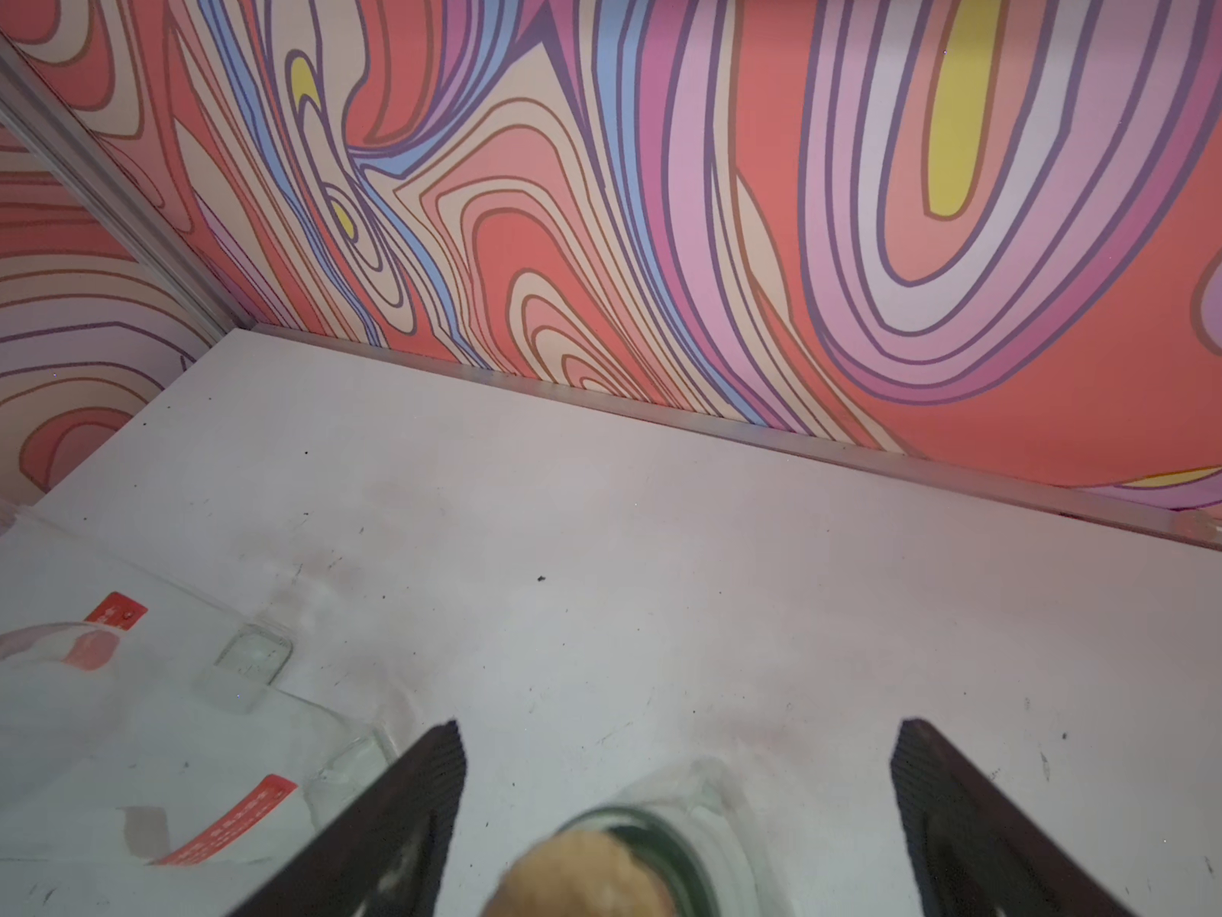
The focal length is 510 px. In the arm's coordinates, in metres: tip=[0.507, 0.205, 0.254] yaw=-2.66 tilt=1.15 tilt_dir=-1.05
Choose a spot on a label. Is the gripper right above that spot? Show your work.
Label: pixel (276, 788)
Where the gripper would land: (714, 853)
Offset right in the picture ≈ -0.197 m
Offset up in the picture ≈ 0.015 m
Picture right, in the arm's axes = (cos(yaw), sin(yaw)) = (cos(-2.66), sin(-2.66)) = (-0.886, -0.463)
Picture up, in the arm's axes = (-sin(yaw), cos(yaw)) = (0.463, -0.886)
Move = offset right × picture right + offset up × picture up = -0.197 × (-0.886, -0.463) + 0.015 × (0.463, -0.886) = (0.181, 0.078) m
Goal = tip + move = (0.507, 0.205) + (0.181, 0.078) = (0.688, 0.283) m
Distance to move = √(0.181² + 0.078²) = 0.197 m
Lined up (within 0.02 m)? 0.197 ≥ 0.02, so no
